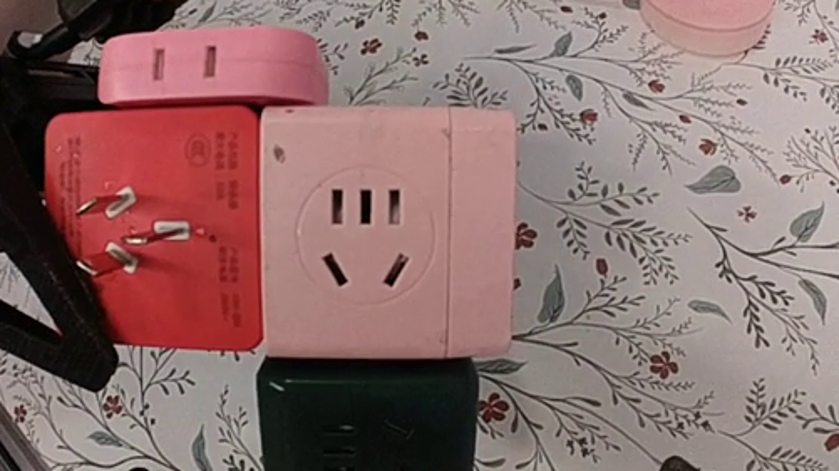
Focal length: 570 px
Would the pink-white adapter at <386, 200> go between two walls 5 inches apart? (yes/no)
yes
